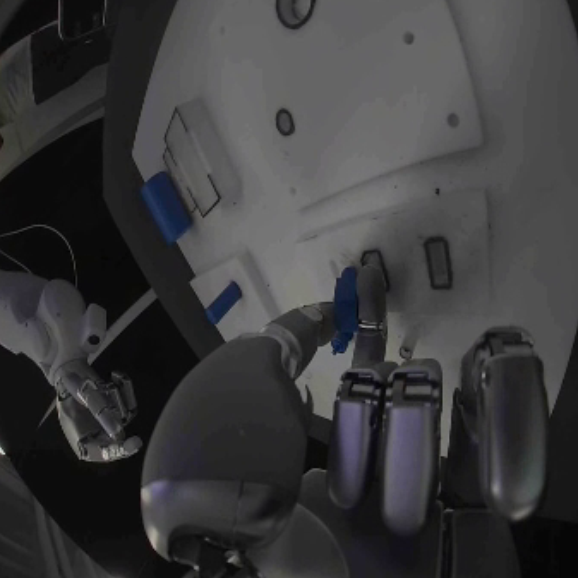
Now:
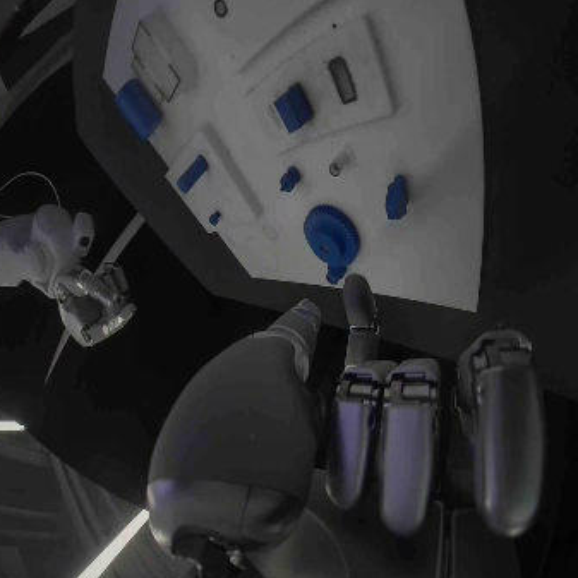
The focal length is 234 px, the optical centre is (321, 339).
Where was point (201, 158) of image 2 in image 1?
[235, 286]
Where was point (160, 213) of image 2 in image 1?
[179, 312]
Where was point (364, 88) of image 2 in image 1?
[463, 279]
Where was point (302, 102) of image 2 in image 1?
[382, 275]
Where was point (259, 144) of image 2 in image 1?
[309, 293]
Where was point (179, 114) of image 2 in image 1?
[214, 229]
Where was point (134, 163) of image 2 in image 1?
[157, 253]
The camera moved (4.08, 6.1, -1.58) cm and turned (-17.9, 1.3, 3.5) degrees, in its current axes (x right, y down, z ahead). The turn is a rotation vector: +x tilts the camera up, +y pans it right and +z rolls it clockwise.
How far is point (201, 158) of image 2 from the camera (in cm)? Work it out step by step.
Same point in image 1: (235, 286)
Lens distortion: too large to triangulate
Estimated depth: about 21.3 cm
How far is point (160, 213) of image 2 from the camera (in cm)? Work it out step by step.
Same point in image 1: (179, 312)
Lens distortion: too large to triangulate
Estimated depth: about 45.4 cm
